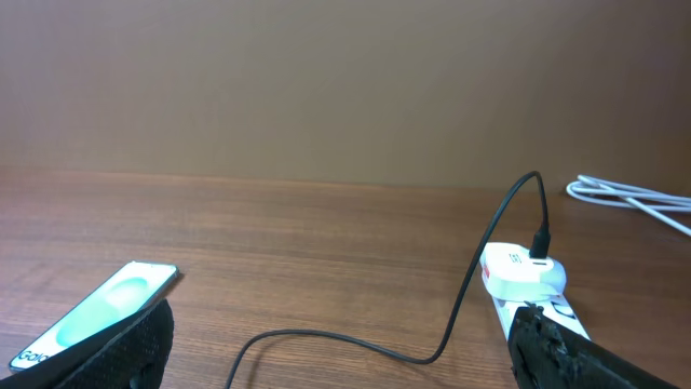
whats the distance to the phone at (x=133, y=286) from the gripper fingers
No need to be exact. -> 36 cm
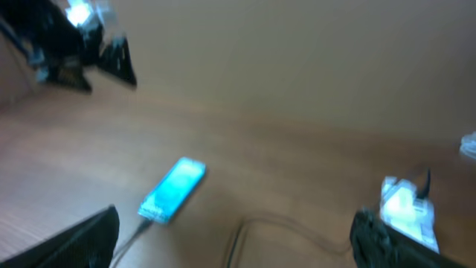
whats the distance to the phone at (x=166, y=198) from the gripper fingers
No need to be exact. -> 40 cm
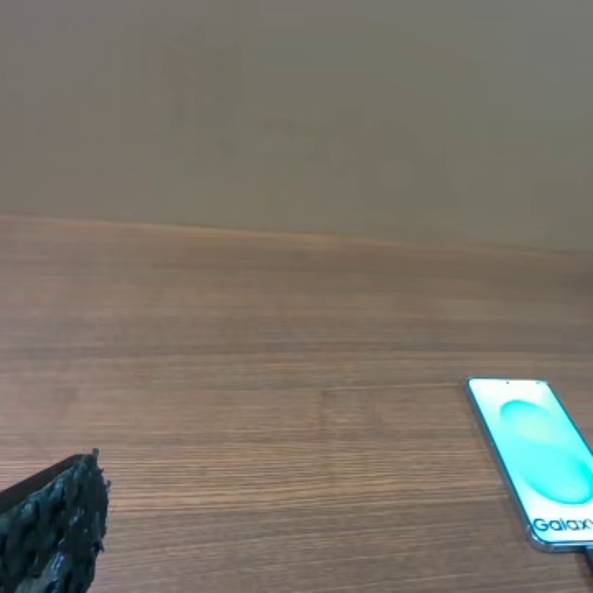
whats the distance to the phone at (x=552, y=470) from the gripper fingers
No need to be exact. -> 29 cm
